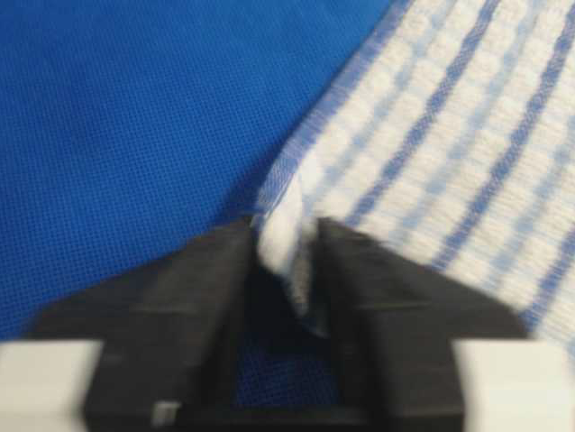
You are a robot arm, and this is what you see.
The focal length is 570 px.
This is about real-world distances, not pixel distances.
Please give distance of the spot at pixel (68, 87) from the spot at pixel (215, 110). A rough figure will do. ~0.04 m
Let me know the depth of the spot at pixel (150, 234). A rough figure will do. ~0.13 m
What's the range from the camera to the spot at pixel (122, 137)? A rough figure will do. ~0.14 m
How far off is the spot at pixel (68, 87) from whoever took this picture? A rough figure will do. ~0.15 m
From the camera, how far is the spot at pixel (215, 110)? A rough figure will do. ~0.14 m
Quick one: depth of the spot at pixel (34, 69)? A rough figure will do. ~0.15 m
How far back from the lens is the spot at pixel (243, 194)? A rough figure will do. ~0.14 m
